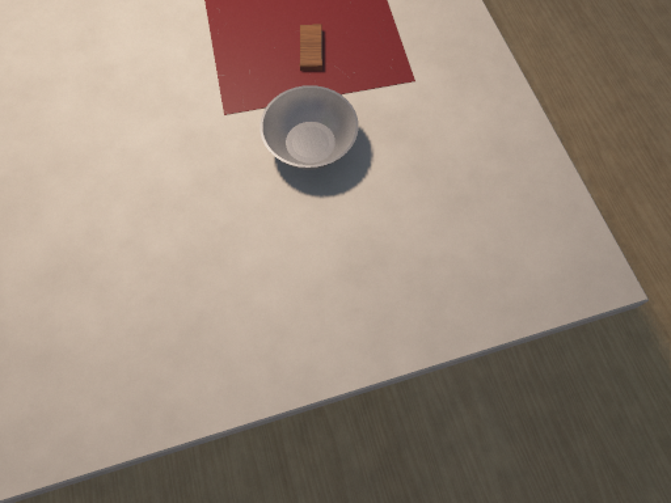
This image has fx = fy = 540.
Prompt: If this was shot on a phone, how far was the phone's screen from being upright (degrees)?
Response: 67

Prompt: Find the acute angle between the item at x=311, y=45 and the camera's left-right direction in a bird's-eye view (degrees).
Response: 89

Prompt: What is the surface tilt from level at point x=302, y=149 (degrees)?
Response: 0

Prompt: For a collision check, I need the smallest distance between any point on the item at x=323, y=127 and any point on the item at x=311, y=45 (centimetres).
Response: 5.9

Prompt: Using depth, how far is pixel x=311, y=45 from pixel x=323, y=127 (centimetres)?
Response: 12.3

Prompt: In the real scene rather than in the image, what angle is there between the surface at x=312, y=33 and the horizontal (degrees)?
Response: 0

